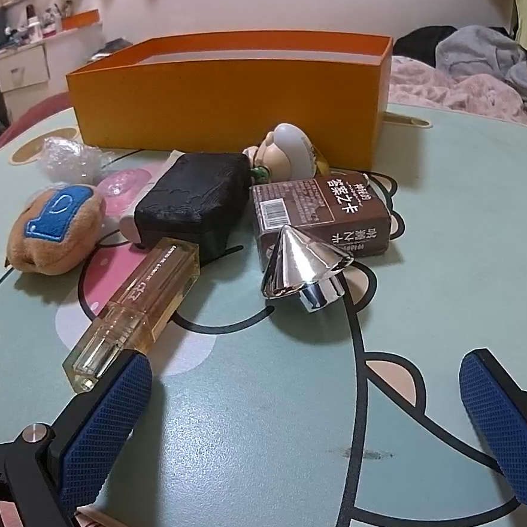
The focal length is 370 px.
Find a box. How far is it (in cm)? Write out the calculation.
Location: (340, 209)
Edges: (256, 226), (387, 210)
Span in the image = √((387 - 256)² + (226 - 210)²) = 132 px
Physical span ≈ 5.5 cm
Distance = focal length × physical span / span in the image = 370 × 5.5 / 132 = 15.4 cm
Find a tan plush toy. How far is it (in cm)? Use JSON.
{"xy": [57, 231], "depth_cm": 13.2}
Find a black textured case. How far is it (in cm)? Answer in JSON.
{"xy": [200, 199], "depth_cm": 15.0}
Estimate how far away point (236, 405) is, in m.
0.107
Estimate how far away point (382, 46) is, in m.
0.279
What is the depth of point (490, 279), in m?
0.151
